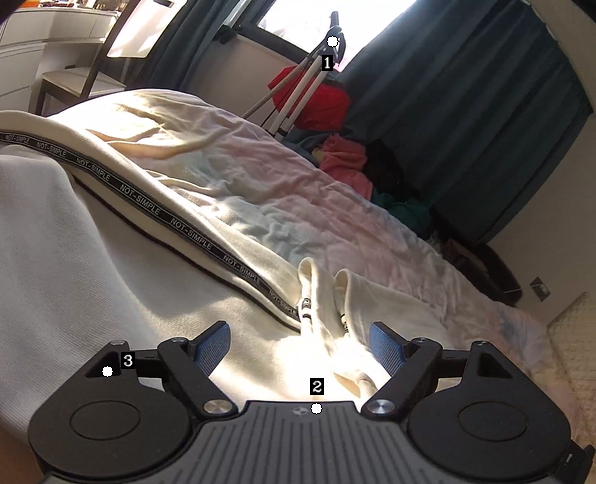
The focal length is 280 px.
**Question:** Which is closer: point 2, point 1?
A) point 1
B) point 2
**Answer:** B

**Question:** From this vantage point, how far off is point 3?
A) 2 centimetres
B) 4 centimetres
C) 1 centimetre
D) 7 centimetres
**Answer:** D

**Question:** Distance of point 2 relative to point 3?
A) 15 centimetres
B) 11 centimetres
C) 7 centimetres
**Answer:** C

